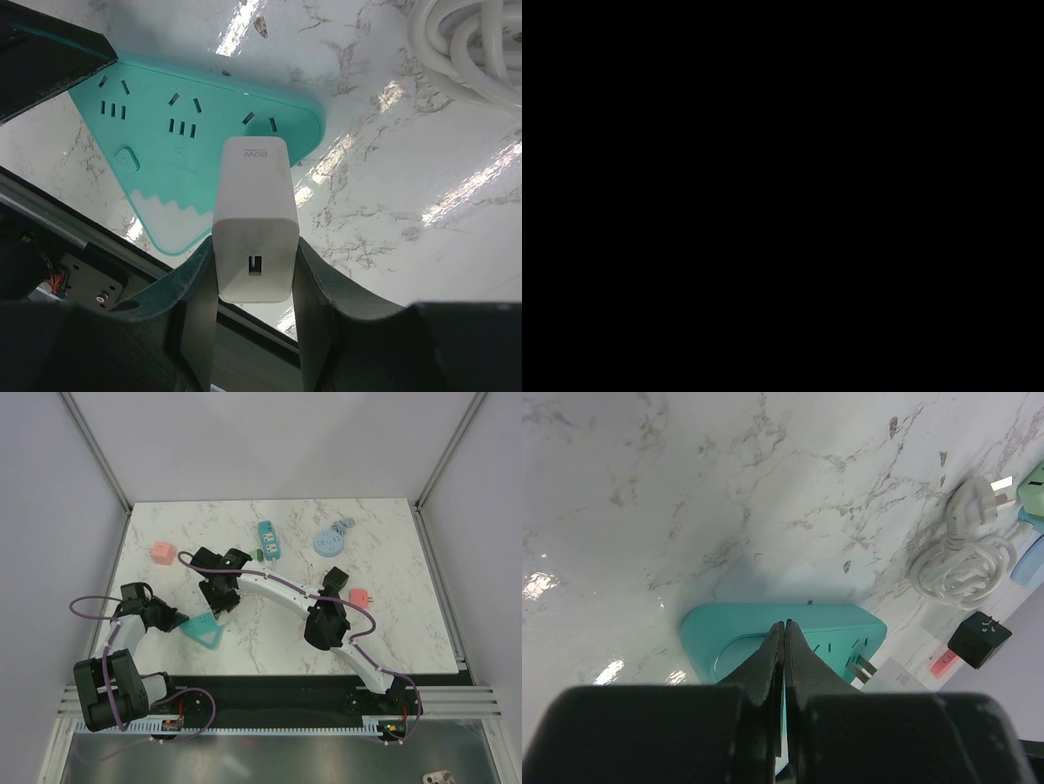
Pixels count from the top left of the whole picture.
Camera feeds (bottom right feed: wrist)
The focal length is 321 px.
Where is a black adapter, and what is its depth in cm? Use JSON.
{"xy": [979, 638], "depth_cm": 49.1}
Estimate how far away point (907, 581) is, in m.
0.283
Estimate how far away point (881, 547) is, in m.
0.222
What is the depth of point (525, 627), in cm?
11.1
